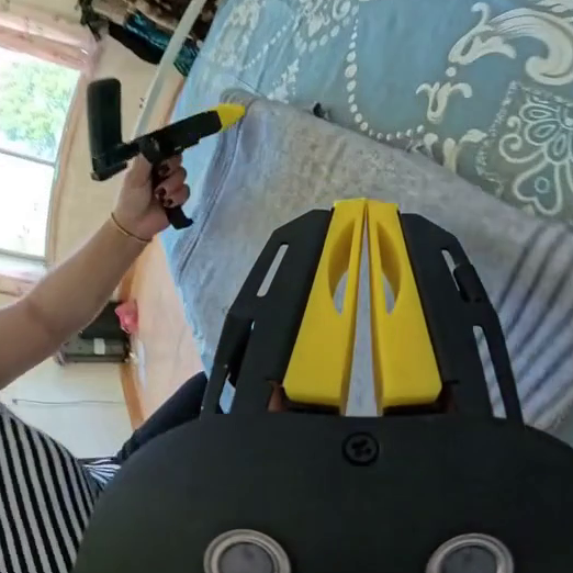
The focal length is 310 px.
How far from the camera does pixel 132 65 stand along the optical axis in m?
2.128

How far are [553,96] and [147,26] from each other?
2446 millimetres

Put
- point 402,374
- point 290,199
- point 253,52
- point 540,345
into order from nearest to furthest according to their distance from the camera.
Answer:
point 402,374 → point 540,345 → point 290,199 → point 253,52

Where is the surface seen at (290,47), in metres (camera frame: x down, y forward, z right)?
(-0.368, 0.390, -0.013)

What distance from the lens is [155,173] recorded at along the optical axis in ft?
1.152

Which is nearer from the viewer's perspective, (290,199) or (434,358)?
(434,358)

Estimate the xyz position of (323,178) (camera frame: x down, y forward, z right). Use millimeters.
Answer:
(-105, 287, 34)

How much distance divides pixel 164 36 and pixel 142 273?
7.889 feet

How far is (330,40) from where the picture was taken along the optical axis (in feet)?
1.040

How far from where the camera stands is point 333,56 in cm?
31.3

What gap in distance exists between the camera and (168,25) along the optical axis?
4.787 feet

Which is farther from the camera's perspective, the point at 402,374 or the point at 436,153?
the point at 436,153

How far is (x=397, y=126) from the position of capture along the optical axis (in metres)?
0.243

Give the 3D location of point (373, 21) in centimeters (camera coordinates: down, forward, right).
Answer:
(-30.7, 25.9, 8.8)

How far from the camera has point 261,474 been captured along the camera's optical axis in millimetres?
51

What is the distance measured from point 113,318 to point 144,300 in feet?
2.406

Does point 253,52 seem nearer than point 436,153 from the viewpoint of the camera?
No

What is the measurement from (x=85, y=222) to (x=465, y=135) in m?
3.724

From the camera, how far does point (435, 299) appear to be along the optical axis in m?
0.075

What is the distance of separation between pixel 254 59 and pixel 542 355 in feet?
2.027

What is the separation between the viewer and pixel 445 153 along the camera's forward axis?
20.8cm

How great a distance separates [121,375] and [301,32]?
432.3cm

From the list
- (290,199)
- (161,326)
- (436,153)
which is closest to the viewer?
(436,153)
